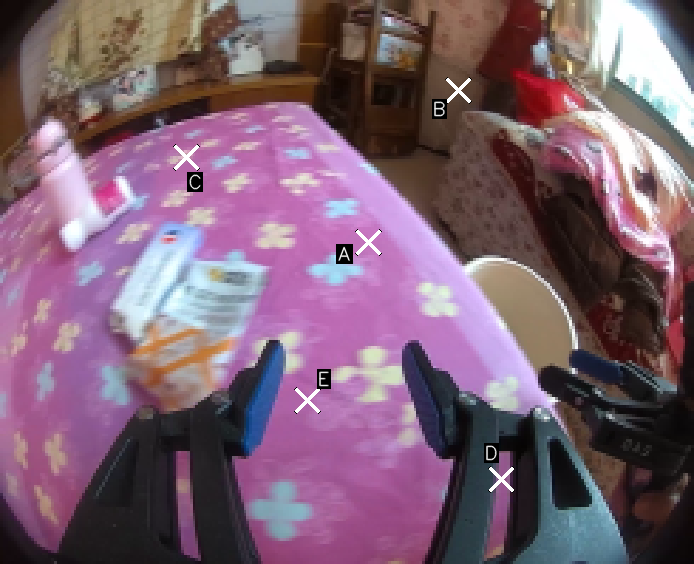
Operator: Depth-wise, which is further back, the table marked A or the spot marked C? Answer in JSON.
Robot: {"estimate": "spot marked C"}
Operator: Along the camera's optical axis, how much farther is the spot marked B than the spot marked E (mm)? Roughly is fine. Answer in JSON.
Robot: {"estimate_mm": 975}
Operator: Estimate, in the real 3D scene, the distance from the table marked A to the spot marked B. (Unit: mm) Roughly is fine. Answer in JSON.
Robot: {"estimate_mm": 1524}
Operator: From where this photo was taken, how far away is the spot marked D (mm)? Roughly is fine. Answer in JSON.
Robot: {"estimate_mm": 136}
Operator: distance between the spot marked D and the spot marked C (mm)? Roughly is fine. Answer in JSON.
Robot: {"estimate_mm": 565}
